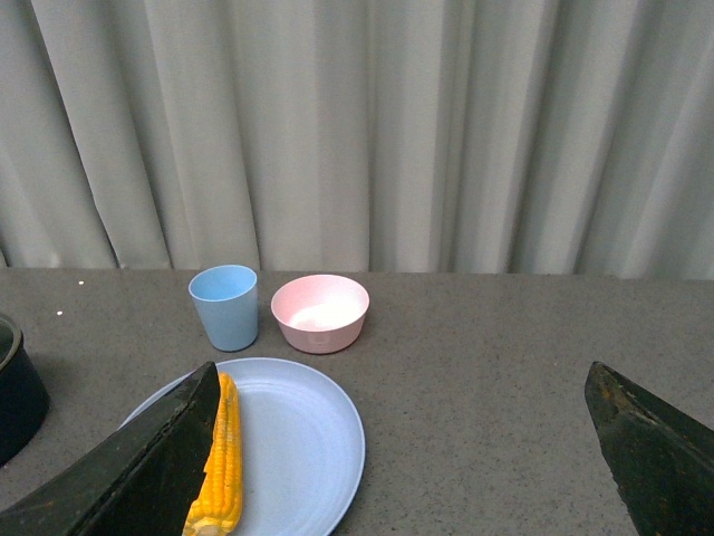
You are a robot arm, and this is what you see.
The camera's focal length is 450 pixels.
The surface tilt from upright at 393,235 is 0 deg.
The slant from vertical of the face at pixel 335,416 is 55 deg.
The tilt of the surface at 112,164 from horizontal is 84 deg.
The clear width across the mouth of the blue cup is 7.0 centimetres.
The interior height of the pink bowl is 4.3 centimetres.
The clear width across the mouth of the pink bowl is 11.3 centimetres.
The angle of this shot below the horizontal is 29 deg.
